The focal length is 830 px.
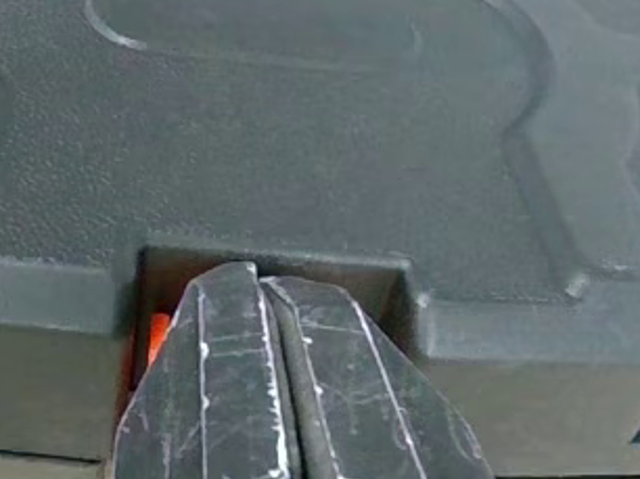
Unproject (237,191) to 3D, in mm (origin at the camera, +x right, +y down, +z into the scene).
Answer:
(-11, -6, 112)

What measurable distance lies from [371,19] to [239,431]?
10.7 cm

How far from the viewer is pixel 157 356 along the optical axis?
0.273ft

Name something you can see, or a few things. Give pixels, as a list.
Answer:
- orange latch (155, 341)

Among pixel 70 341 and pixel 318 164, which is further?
pixel 318 164

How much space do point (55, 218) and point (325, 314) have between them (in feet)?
0.120

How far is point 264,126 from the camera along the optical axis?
0.405 ft

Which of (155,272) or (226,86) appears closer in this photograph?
(155,272)

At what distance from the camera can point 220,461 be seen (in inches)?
2.43

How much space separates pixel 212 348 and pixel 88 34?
7.2 centimetres

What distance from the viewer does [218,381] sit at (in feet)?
0.238

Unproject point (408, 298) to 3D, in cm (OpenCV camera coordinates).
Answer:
(1.1, 0.7, 10.7)

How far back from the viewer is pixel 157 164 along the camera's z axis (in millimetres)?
112

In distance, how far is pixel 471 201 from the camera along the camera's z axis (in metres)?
0.121

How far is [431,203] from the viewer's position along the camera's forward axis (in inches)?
4.68

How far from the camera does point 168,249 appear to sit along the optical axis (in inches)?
4.03
